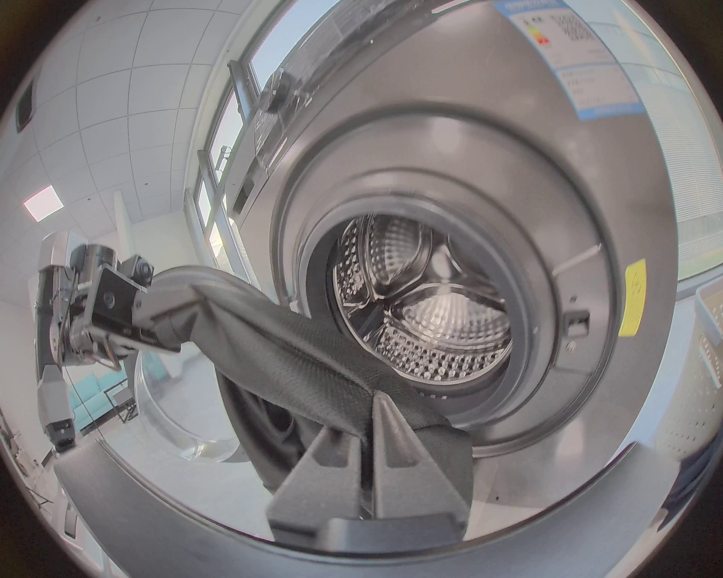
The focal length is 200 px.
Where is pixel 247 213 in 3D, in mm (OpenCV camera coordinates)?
(-213, -139, 319)

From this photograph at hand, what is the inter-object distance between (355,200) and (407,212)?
0.055 metres

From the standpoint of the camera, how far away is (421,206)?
0.145m

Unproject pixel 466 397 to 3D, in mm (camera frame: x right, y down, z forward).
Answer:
(148, 155, 232)

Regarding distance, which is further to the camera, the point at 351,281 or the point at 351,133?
the point at 351,281

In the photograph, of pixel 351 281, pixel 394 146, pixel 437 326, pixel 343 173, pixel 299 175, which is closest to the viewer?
pixel 394 146

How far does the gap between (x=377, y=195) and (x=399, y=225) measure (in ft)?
1.133

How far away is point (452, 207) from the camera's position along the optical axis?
0.134 metres

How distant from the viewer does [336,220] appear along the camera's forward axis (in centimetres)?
20.4

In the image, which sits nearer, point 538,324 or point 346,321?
point 538,324

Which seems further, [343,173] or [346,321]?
[346,321]

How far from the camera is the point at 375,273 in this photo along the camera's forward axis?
1.972 feet

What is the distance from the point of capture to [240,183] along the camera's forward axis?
0.921 ft

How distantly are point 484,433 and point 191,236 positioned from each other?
455.3 cm

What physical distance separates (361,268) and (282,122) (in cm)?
45.7

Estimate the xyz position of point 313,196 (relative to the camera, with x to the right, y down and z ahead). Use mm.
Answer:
(-59, -112, 221)

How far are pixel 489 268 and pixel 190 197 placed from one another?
466.9 cm

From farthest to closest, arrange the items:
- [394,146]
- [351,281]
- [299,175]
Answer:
[351,281]
[299,175]
[394,146]

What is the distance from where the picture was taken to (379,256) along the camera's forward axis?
57.2 centimetres

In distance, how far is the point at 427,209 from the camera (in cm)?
14.3

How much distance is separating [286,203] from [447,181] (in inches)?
8.38

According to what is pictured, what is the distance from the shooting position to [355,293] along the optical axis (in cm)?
58.5

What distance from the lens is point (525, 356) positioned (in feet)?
0.435
